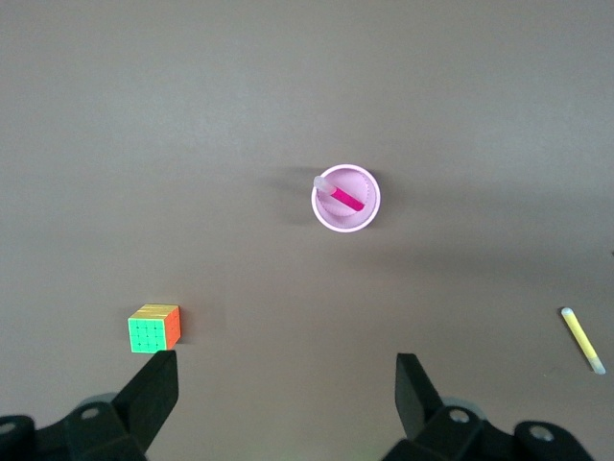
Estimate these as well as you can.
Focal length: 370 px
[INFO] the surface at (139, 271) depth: 63 centimeters.
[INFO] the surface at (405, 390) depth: 14 centimeters.
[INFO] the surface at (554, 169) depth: 56 centimeters.
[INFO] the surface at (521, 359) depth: 63 centimeters.
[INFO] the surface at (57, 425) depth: 11 centimeters.
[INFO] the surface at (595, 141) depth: 55 centimeters.
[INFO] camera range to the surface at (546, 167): 56 centimeters.
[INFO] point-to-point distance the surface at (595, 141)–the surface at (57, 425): 69 centimeters.
